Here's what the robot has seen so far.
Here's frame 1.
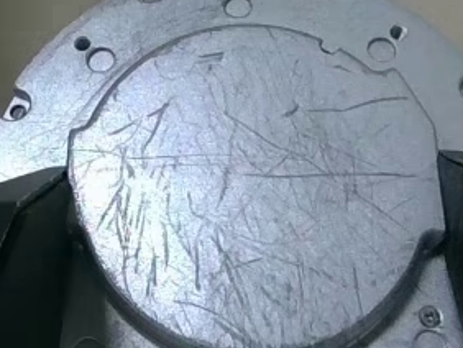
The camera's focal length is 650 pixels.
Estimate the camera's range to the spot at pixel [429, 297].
Looks like 9.7 centimeters.
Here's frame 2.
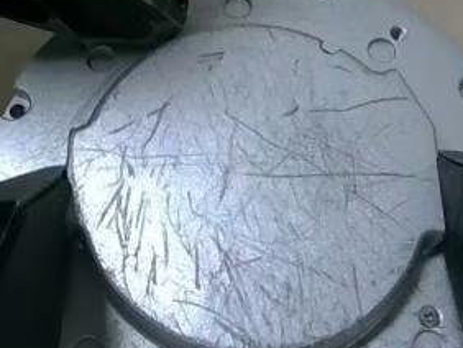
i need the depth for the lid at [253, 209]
About 9.8 centimeters from the camera.
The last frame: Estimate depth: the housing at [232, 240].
9.6 centimeters or so.
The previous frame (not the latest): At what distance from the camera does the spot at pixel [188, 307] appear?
It's about 9.1 centimeters away.
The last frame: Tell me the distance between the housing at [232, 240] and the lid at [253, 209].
approx 0.6 centimeters
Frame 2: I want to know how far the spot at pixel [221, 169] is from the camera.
Depth: 9.9 centimeters.
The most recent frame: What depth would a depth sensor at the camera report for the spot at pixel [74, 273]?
Depth: 9.8 centimeters.
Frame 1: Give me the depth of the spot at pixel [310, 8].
Maybe 10.7 centimeters.
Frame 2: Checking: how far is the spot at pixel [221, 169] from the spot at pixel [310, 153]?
Looks like 1.4 centimeters.
